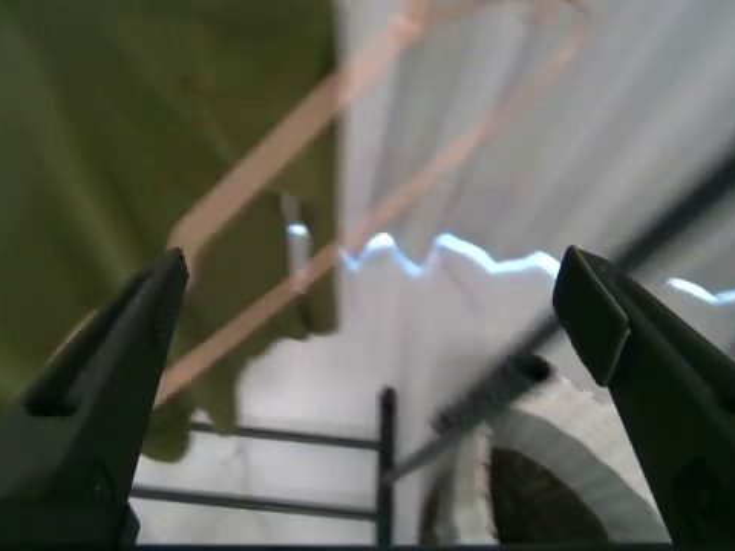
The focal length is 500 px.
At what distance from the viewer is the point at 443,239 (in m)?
1.349

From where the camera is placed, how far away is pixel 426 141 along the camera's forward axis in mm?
1001

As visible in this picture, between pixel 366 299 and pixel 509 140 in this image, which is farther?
pixel 366 299

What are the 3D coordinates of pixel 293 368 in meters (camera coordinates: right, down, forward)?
(-0.174, 0.215, 1.145)

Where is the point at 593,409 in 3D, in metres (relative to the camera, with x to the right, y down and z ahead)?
(0.342, 0.204, 0.772)

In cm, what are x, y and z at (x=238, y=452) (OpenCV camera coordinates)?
(-27.7, 37.8, 104.1)

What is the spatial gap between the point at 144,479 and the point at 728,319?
1545mm

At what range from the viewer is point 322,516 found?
100.5 cm

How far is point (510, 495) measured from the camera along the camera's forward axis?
996 mm

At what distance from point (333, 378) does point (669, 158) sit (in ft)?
2.700

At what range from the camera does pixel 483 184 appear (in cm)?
111.9

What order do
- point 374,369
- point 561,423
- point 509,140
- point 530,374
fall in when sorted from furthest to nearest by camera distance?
point 374,369 → point 509,140 → point 561,423 → point 530,374

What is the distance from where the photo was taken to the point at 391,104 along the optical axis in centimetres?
92.2

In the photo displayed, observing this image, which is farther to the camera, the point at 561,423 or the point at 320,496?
the point at 320,496

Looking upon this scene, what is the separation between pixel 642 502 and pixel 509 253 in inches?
26.35

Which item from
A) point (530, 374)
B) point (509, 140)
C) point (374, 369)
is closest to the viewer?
point (530, 374)

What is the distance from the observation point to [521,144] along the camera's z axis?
1.004m

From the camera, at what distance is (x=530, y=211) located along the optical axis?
118.3 centimetres

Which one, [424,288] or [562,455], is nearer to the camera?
[562,455]

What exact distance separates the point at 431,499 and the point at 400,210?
0.639 meters

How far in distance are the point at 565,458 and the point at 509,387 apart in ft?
1.764

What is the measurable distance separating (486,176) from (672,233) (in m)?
0.854

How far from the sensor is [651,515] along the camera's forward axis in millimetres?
829
